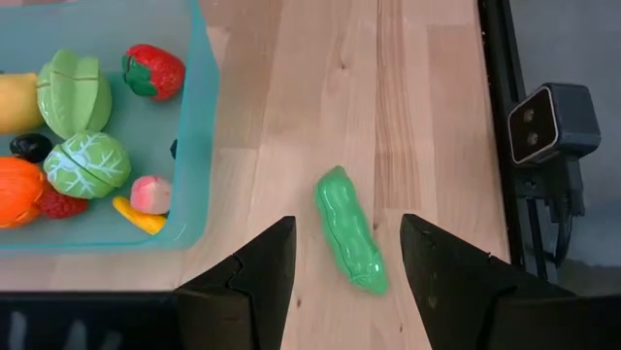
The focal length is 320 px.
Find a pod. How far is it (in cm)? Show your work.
Pixel: (350, 230)
Edges: (324, 174), (372, 292)
Size in the image = sqrt((372 - 324)^2 + (292 - 174)^2) = 127 px
True size ≈ 8.4 cm
Depth = focal length * true size / size in the image = 320 * 8.4 / 127 = 21.2 cm
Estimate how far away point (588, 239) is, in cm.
21.9
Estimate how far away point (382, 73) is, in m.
0.276
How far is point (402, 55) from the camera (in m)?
0.282
